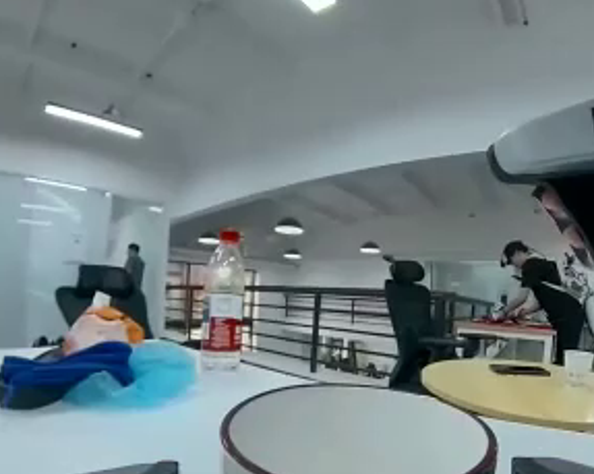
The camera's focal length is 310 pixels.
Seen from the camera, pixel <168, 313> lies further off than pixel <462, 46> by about 2.7 m.
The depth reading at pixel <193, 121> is 5.2 m.
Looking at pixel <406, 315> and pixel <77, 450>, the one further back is pixel <406, 315>.
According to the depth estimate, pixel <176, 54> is 3.8 m from the camera.
